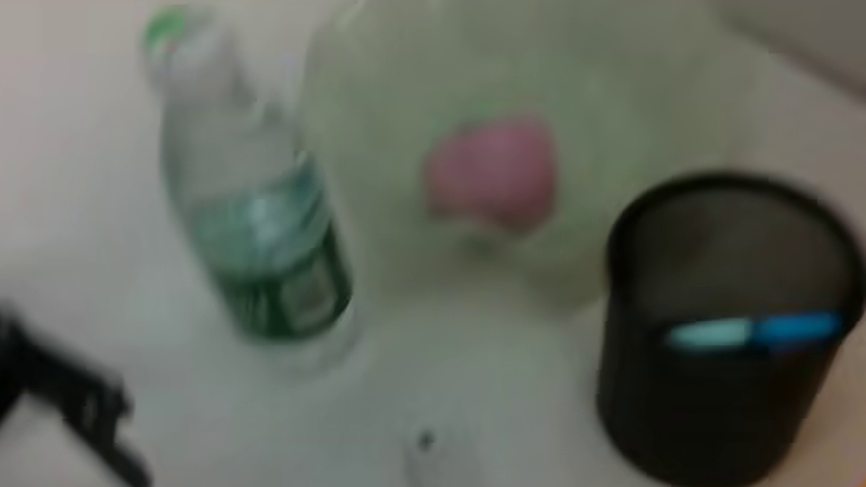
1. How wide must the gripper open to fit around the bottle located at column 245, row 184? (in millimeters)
54 mm
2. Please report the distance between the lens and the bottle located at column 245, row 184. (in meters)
0.331 m
